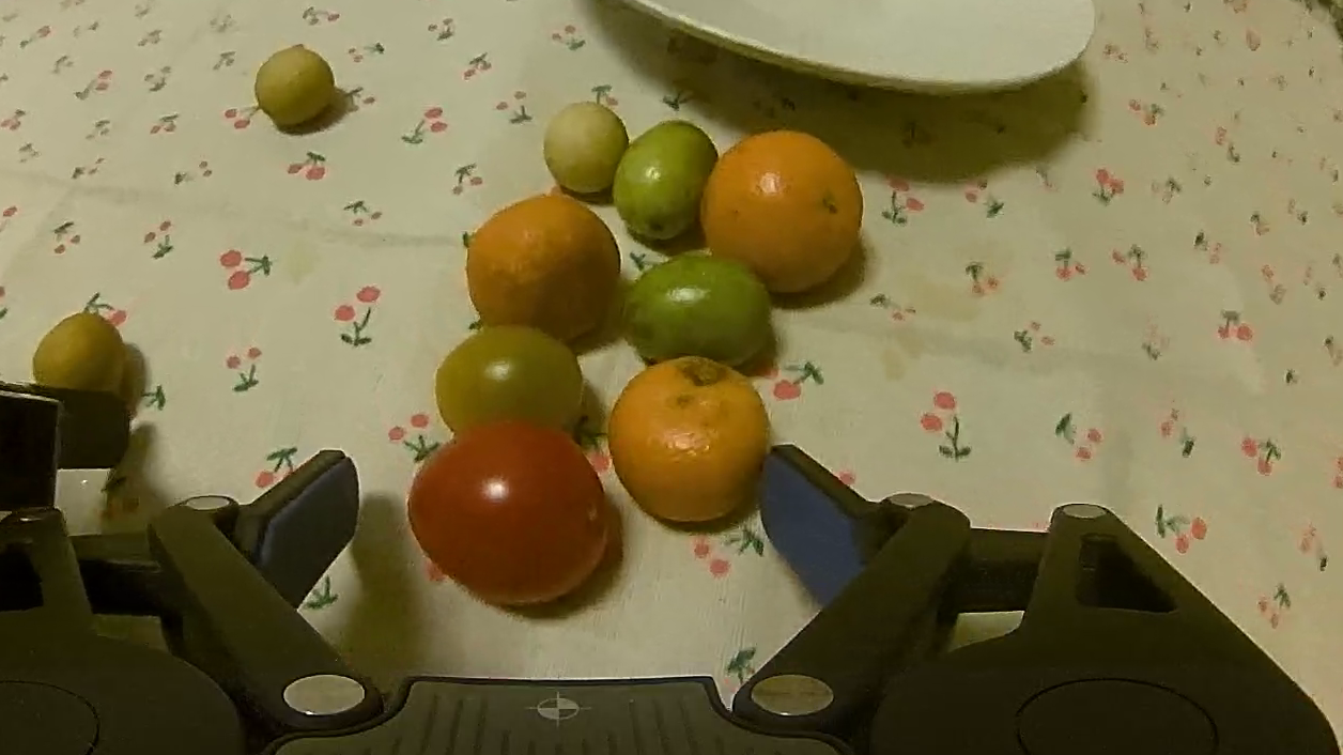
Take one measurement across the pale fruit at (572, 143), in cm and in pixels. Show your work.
True size ≈ 2.3 cm
Opposite edges: (544, 132), (618, 163)
Size in pixels = √((618 − 544)² + (163 − 132)²) = 80 px
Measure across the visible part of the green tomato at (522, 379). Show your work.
True size ≈ 3.2 cm
Opposite edges: (435, 381), (584, 379)
Size in pixels = √((584 − 435)² + (381 − 379)²) = 149 px
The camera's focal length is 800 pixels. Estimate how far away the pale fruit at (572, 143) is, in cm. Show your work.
Distance = focal length × true size / size in pixels = 800 × 2.3 / 80 = 23.0 cm
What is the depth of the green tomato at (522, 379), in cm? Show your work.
Distance = focal length × true size / size in pixels = 800 × 3.2 / 149 = 17.2 cm
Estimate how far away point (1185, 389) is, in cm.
17.5
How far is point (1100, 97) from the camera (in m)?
0.262
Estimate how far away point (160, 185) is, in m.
0.239
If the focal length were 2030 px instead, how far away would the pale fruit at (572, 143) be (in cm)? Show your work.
Distance = focal length × true size / size in pixels = 2030 × 2.3 / 80 = 58.4 cm
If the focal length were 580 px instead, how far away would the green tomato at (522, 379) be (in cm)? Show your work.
Distance = focal length × true size / size in pixels = 580 × 3.2 / 149 = 12.5 cm
